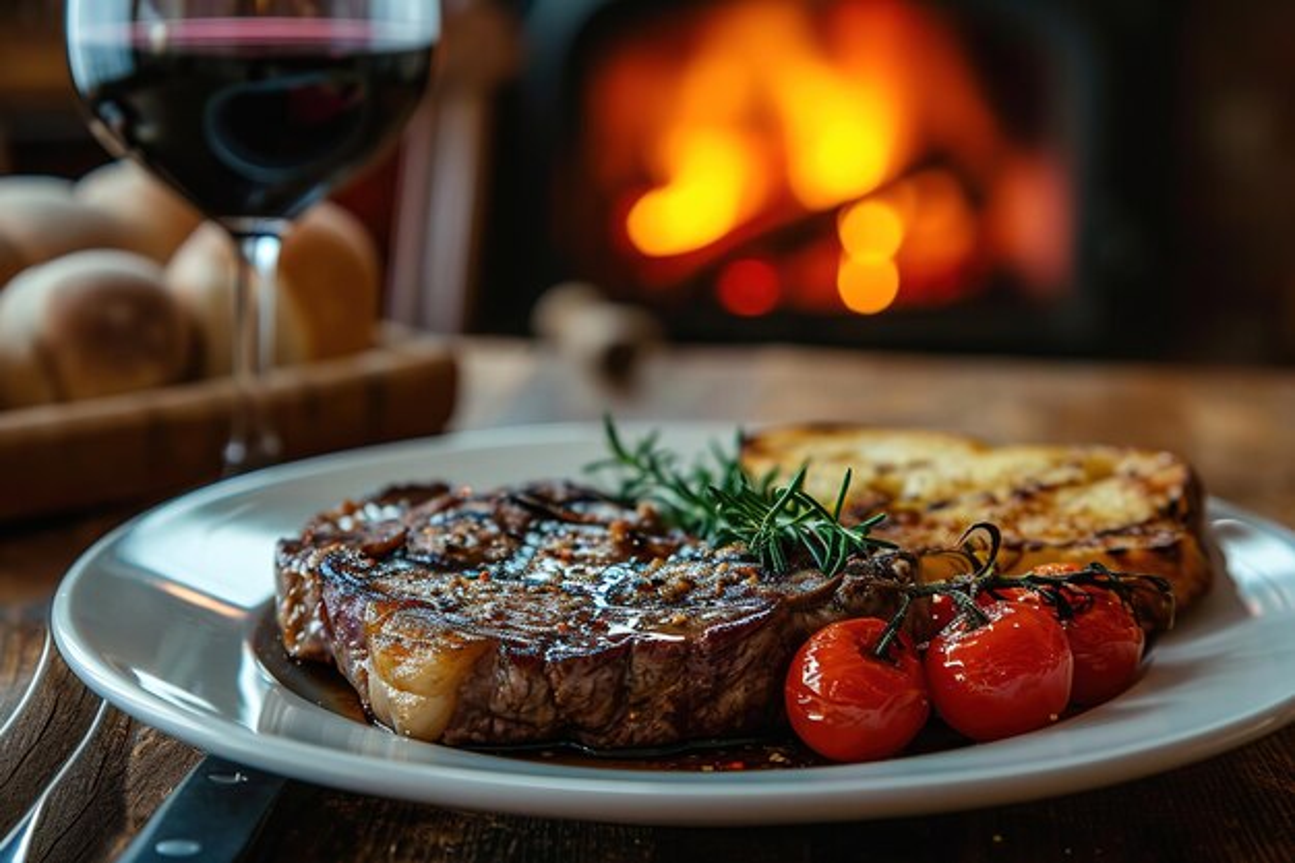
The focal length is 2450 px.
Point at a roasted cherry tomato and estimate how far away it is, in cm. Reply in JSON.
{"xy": [1091, 634], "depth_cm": 51.7}
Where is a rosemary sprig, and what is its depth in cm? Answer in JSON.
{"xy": [739, 503], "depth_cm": 55.1}
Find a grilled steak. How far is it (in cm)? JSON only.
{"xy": [551, 615], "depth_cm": 50.2}
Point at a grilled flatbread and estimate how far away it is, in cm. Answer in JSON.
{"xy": [1008, 497], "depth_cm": 61.7}
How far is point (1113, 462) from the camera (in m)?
0.645
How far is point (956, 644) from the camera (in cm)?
50.2
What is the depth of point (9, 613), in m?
0.610
